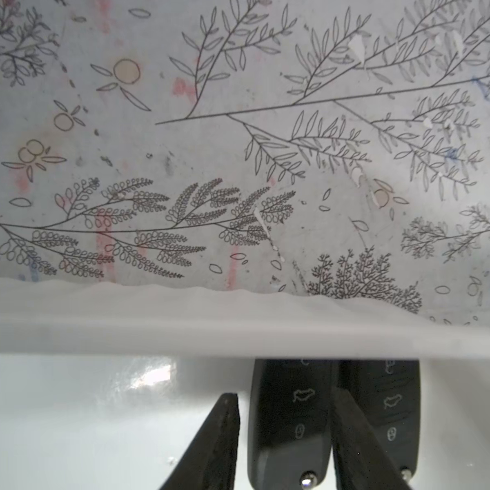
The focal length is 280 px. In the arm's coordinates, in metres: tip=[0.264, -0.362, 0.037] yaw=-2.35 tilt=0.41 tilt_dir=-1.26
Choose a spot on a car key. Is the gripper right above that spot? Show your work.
Car key: at (289, 420)
Going straight down, the gripper lands at: (279, 398)
Error right in the image ≈ 0.003 m
Error up in the image ≈ -0.008 m
Image right, in the arm's axes = (cos(yaw), sin(yaw)) = (cos(-2.35), sin(-2.35)) = (-0.703, -0.711)
Image up, in the arm's axes = (-sin(yaw), cos(yaw)) = (0.711, -0.703)
Move = error right * image right + error up * image up = 0.003 * (-0.703, -0.711) + (-0.008) * (0.711, -0.703) = (-0.008, 0.003) m
Goal = tip + move = (0.264, -0.362) + (-0.008, 0.003) = (0.256, -0.359) m
Distance to move = sqrt((-0.008)^2 + 0.003^2) = 0.009 m
Lined up (within 0.02 m)? 0.009 < 0.02, so yes
